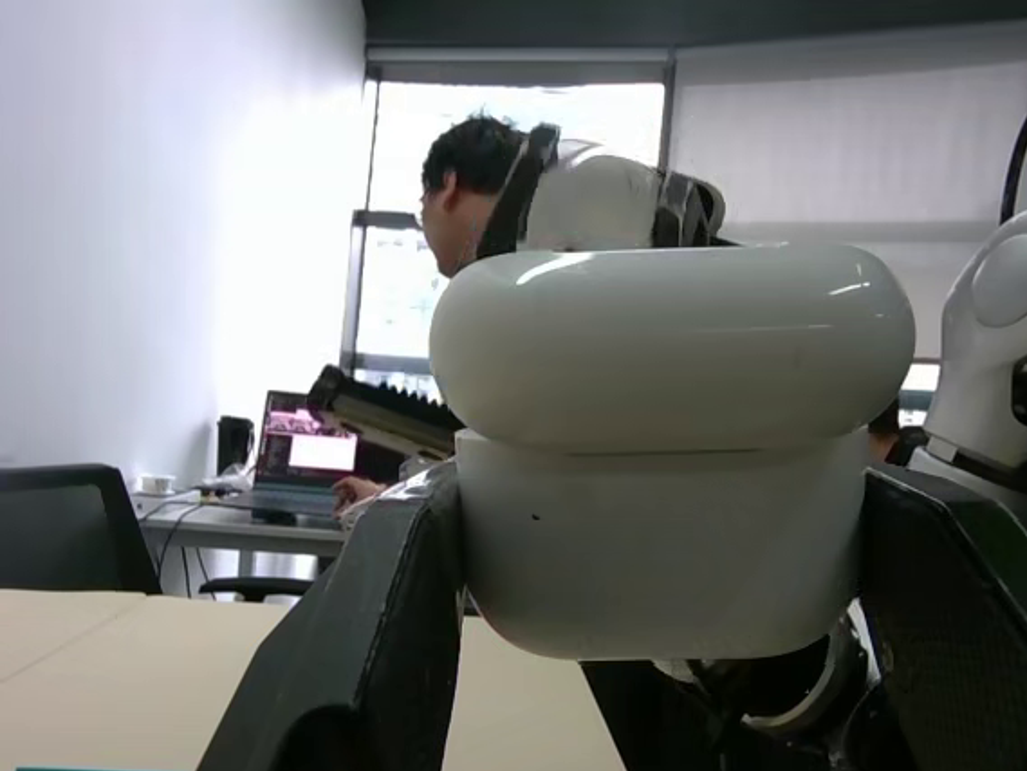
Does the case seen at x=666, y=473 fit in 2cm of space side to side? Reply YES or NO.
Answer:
NO
